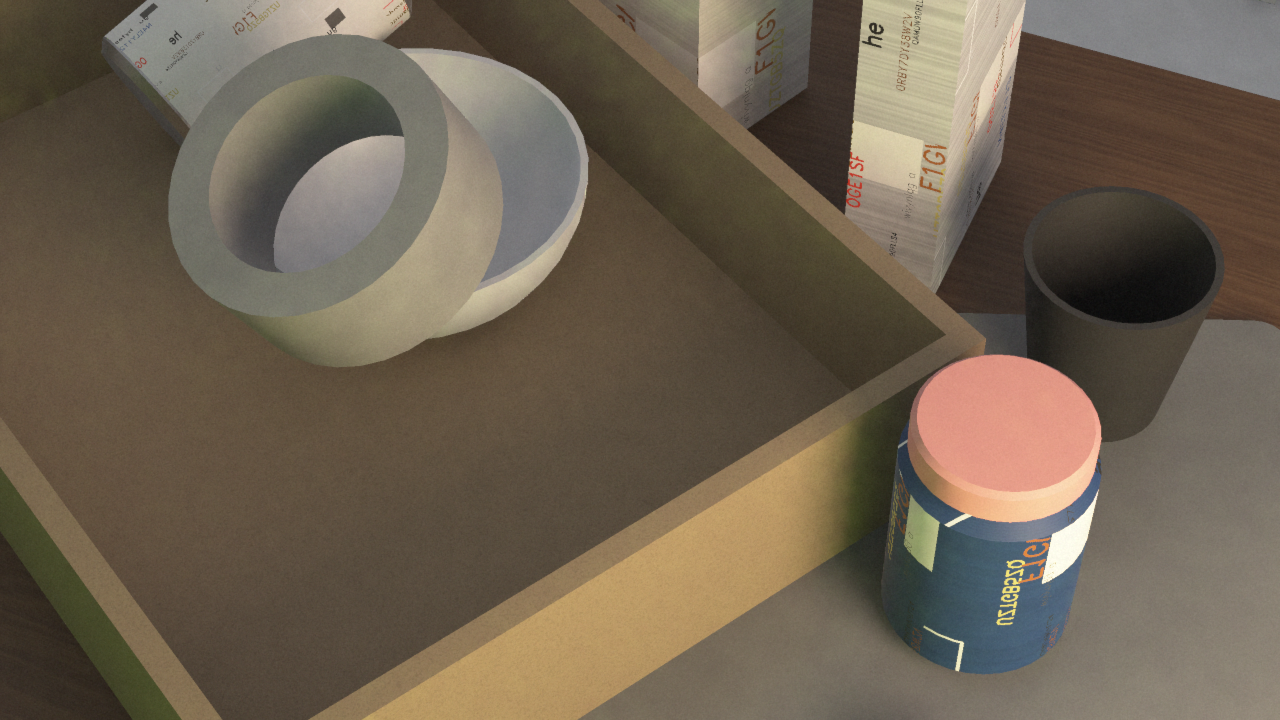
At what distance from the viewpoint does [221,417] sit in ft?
2.818

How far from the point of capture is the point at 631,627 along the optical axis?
75.6 centimetres

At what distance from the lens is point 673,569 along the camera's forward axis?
0.749 meters

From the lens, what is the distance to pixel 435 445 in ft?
2.786

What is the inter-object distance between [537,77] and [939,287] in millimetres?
197

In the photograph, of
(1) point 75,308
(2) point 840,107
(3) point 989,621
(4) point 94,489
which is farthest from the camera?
(2) point 840,107

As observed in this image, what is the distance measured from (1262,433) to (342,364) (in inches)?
13.62

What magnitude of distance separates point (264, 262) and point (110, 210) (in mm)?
138

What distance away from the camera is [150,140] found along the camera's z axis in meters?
0.960

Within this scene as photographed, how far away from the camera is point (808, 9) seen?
3.121 feet

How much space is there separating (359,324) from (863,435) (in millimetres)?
177

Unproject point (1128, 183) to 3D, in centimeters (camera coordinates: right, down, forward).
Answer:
(20.5, -7.4, 94.7)

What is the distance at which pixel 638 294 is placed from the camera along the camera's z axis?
2.950 feet

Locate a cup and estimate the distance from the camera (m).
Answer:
(1119, 281), 0.858 m

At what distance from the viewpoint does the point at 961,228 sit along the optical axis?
0.914 metres

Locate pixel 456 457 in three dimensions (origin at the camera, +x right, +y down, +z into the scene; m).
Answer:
(-0.069, 0.037, 0.845)

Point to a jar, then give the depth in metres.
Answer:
(990,513), 0.714 metres

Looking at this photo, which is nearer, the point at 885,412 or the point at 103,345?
the point at 885,412

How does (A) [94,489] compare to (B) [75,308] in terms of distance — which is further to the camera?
(B) [75,308]
